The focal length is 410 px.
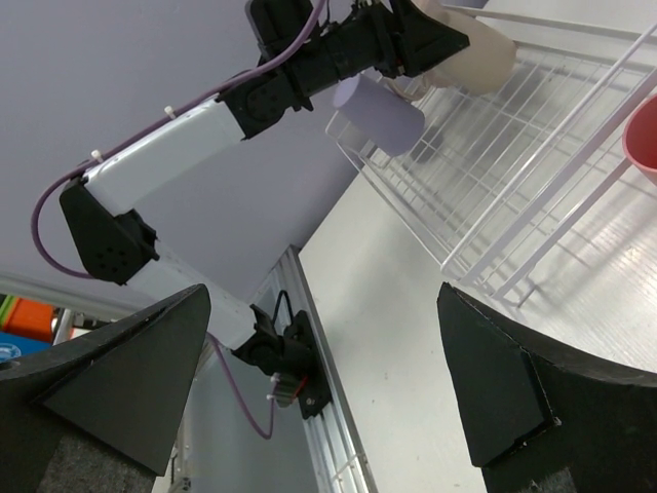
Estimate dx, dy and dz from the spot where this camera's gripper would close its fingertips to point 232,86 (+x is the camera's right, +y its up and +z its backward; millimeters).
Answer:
(-105, 186, -278)

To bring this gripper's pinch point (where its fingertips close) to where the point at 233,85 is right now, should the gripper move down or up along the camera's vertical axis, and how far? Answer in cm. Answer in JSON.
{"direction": "up", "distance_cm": 18.7}

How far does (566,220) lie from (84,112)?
28.33 inches

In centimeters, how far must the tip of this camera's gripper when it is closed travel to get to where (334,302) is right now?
58.2

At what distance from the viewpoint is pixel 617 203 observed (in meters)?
0.40

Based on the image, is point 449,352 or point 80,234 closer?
point 449,352

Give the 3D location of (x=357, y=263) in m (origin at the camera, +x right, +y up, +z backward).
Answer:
(0.037, -0.033, -0.713)

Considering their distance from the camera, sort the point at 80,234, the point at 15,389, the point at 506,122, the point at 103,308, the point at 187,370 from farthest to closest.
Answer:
the point at 103,308 → the point at 506,122 → the point at 80,234 → the point at 187,370 → the point at 15,389

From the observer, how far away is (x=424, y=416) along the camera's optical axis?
492 mm

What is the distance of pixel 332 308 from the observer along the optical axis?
724 millimetres

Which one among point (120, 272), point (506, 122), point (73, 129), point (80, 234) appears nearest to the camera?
point (80, 234)

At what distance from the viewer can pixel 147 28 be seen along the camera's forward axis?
0.62m

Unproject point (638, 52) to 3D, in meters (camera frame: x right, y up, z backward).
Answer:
(0.336, 0.213, -0.444)

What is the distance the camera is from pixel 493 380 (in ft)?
0.32

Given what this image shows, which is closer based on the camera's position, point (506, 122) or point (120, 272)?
point (120, 272)

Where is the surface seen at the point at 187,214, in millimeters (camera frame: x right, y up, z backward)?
(-301, 61, -812)

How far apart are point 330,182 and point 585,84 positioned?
0.50m

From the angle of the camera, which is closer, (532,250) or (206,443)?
(532,250)

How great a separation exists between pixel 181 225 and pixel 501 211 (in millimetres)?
613

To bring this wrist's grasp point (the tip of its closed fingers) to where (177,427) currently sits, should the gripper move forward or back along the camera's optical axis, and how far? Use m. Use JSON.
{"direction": "back", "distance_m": 0.029}

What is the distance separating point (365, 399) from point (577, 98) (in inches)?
18.92

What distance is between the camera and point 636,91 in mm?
319

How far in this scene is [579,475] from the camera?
0.217 ft

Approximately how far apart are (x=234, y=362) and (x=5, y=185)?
567 millimetres

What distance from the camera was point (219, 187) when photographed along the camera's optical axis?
2.626 ft

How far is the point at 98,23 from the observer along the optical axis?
594 millimetres

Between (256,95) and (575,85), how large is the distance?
15.30 inches
